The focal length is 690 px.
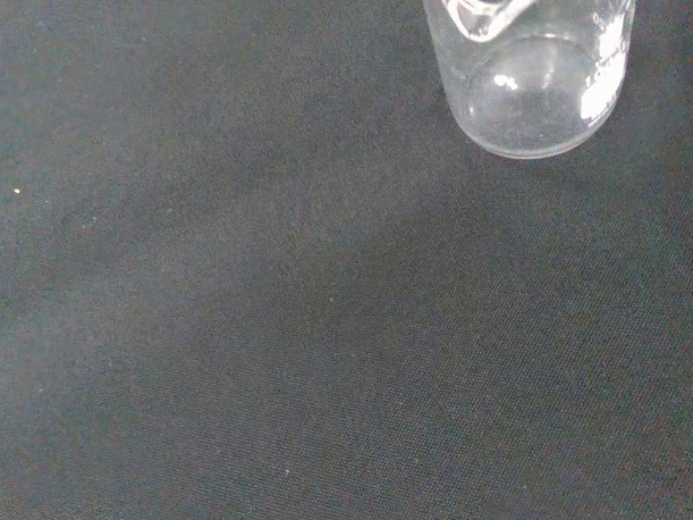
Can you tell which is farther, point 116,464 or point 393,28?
point 393,28

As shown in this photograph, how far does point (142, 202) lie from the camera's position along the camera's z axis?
0.782 feet

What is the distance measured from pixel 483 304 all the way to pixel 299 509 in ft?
0.246

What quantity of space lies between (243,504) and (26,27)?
21.4 centimetres

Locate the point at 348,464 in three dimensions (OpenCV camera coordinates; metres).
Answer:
(0.001, 0.056, 0.188)

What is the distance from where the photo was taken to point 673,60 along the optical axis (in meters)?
0.208

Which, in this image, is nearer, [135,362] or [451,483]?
[451,483]

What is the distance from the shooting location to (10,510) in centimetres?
20.8

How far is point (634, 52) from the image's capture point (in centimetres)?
21.3

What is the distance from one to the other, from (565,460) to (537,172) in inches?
3.25

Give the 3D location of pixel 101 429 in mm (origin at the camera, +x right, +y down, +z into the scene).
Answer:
(-74, 51, 210)

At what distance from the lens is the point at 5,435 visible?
0.218 metres

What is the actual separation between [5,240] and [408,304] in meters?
0.148

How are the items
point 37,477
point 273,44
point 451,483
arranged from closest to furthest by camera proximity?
1. point 451,483
2. point 37,477
3. point 273,44

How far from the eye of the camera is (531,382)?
184 millimetres

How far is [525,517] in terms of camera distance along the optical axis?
172 mm

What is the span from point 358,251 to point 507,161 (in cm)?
5.2

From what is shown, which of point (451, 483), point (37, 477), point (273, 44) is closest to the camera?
point (451, 483)

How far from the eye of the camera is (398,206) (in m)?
0.213

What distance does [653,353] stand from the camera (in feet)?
0.589

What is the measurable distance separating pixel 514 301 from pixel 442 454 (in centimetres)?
4.6

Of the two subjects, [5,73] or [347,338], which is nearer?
[347,338]

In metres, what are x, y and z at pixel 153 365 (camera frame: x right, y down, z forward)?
(-0.059, 0.032, 0.214)
